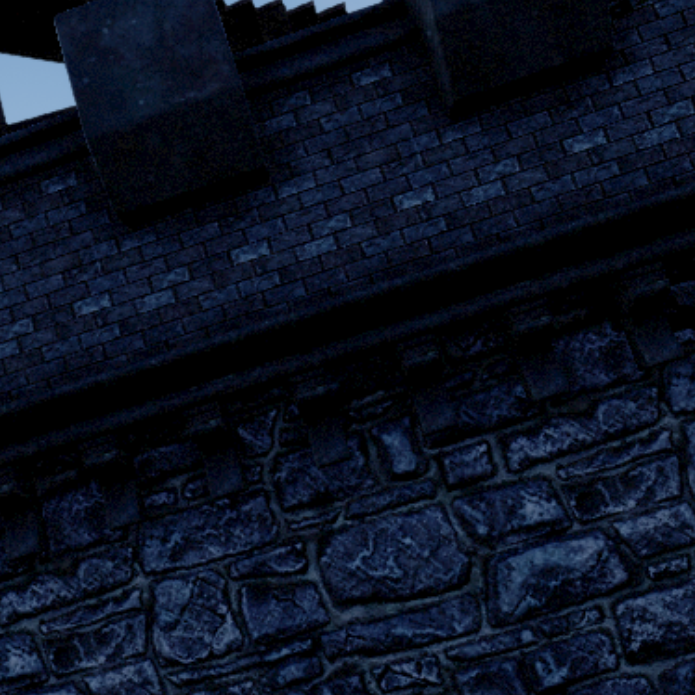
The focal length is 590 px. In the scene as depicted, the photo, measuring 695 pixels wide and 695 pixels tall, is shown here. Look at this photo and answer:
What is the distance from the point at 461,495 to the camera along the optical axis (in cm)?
540

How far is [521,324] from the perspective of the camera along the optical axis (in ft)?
17.3

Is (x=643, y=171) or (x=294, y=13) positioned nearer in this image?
(x=643, y=171)

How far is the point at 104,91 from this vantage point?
4.98 m

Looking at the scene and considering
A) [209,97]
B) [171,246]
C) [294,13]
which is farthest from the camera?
[294,13]

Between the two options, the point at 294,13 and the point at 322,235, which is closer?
the point at 322,235

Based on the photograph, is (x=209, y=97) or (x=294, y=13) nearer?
(x=209, y=97)

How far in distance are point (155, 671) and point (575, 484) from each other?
4.18m

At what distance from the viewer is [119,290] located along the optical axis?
5231mm

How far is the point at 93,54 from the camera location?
505cm

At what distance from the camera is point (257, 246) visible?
5289mm

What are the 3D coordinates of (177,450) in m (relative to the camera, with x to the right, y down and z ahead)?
(-1.63, 0.99, 5.48)

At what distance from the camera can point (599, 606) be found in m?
5.23

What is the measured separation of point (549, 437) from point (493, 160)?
97.6 inches

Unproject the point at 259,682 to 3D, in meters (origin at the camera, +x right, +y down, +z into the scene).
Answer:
(-0.81, 3.05, 5.11)

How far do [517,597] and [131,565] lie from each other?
3532 millimetres

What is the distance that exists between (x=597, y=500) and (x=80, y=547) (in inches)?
188

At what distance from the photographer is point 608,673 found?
5132 mm

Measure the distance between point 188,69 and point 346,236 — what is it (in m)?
1.88

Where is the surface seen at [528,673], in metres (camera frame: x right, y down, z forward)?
(1.56, 2.85, 5.13)

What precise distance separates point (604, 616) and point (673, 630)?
57cm

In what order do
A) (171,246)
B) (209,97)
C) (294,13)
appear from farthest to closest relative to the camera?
1. (294,13)
2. (171,246)
3. (209,97)

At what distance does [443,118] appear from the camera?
17.9ft
